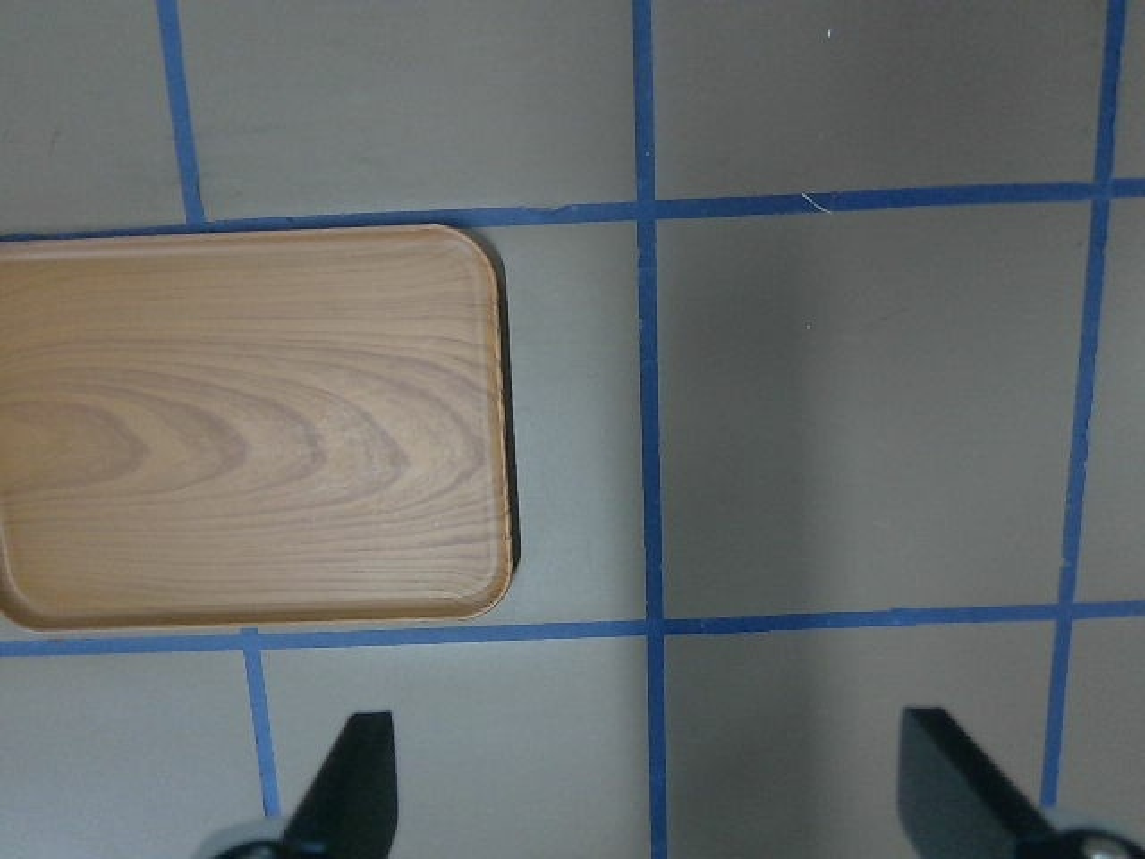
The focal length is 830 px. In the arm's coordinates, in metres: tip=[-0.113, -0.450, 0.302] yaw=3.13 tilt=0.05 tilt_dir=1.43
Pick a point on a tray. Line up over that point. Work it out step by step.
Tray: pixel (256, 421)
Going straight down, the gripper lands at: (606, 443)
Gap right in the image ≈ -0.197 m
Gap up in the image ≈ 0.017 m
Image right, in the arm's axes = (cos(yaw), sin(yaw)) = (cos(3.13), sin(3.13)) = (-1.000, 0.012)
Image up, in the arm's axes = (-sin(yaw), cos(yaw)) = (-0.012, -1.000)
Move = gap right × image right + gap up × image up = -0.197 × (-1.000, 0.012) + 0.017 × (-0.012, -1.000) = (0.197, -0.019) m
Goal = tip + move = (-0.113, -0.450) + (0.197, -0.019) = (0.084, -0.469) m
Distance to move = √(0.197² + (-0.019)²) = 0.198 m
Already lined up (within 0.02 m)? 0.198 ≥ 0.02, so no
